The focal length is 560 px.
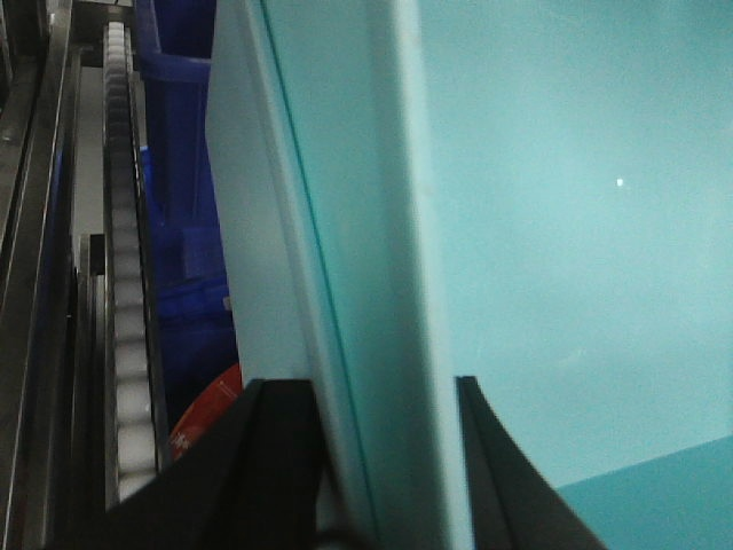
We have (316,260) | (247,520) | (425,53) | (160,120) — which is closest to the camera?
(247,520)

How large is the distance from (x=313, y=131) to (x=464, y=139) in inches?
4.56

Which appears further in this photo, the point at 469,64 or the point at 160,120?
the point at 160,120

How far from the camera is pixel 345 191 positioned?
91 mm

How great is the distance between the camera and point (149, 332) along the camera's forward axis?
44.9cm

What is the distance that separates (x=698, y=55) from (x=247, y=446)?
0.840 feet

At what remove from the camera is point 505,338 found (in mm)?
216

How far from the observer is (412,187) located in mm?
72

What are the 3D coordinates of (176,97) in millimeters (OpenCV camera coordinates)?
(-145, -124, 466)

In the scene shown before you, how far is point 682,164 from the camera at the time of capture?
0.25 m

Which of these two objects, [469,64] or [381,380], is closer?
[381,380]

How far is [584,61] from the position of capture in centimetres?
22.7

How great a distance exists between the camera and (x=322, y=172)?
0.325 feet

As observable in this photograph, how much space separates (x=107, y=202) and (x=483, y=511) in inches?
21.78

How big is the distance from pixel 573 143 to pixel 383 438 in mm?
176

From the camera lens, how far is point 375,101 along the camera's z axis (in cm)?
7.8

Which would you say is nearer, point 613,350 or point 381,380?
point 381,380

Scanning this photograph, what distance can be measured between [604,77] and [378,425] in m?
0.20

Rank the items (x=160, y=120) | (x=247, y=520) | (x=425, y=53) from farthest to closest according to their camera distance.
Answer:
(x=160, y=120), (x=425, y=53), (x=247, y=520)

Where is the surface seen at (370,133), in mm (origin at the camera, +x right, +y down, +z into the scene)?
(2, -16, 80)

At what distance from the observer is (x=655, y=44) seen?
0.784ft

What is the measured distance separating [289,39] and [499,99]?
124 mm

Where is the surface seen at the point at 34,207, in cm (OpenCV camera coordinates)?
(-26.1, -3.4, 46.7)
